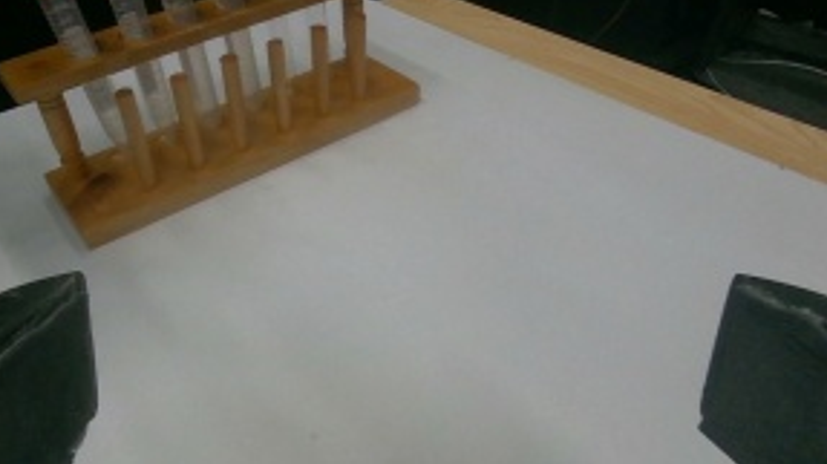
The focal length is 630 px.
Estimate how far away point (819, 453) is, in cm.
7.0
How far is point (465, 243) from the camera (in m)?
0.33
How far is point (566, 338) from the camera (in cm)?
28.0
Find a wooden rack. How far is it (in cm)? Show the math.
Position in the image: (125, 185)
Endpoints: (59, 151), (363, 49)
Size in the image = sqrt((363 - 59)^2 + (151 - 49)^2) = 321 px
Real size: about 19.9 cm
Distance from the camera = focal length * real size / size in the image = 630 * 19.9 / 321 = 39.1 cm
